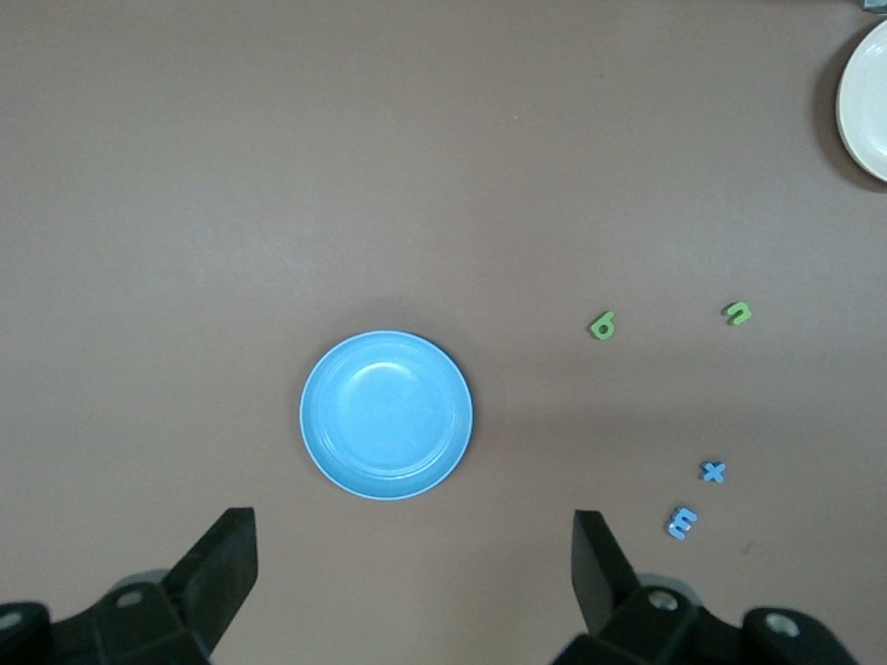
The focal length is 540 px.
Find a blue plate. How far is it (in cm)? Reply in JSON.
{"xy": [385, 398], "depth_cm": 63.9}
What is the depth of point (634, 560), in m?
0.67
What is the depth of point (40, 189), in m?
0.62
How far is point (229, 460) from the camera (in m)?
0.65
